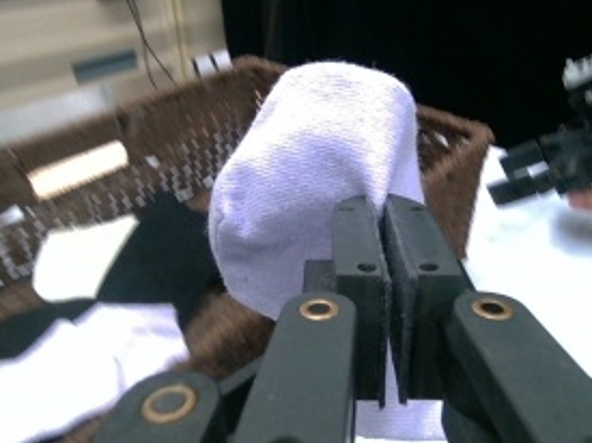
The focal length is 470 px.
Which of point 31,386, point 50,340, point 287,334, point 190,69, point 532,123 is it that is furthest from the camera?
point 190,69

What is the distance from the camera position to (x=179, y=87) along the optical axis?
42.9 cm

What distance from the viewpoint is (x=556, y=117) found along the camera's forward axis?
1154mm

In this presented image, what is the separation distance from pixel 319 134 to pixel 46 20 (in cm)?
155.0

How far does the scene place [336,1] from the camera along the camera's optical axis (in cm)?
158.1

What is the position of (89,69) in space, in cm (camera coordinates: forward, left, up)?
(152.0, 65.7, 48.6)

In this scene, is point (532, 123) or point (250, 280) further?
point (532, 123)

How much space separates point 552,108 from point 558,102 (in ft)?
0.080

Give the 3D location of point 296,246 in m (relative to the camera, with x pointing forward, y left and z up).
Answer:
(0.139, 0.000, -0.007)

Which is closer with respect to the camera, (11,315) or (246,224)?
(246,224)

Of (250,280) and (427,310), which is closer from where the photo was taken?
(427,310)

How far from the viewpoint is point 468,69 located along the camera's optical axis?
4.283 feet

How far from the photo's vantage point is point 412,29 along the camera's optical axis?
1396mm

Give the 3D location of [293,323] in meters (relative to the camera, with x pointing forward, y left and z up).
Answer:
(0.067, 0.000, -0.014)

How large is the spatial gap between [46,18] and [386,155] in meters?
1.560

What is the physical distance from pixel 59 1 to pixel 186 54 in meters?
0.448

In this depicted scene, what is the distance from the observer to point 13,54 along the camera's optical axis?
1359mm

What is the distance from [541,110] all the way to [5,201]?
4.026 ft

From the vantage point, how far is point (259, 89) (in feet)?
1.564

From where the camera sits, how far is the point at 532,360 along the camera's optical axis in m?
0.057

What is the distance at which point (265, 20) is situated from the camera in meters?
1.548

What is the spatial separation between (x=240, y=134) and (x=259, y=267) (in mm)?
362

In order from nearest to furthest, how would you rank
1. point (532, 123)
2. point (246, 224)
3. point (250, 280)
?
point (246, 224) < point (250, 280) < point (532, 123)
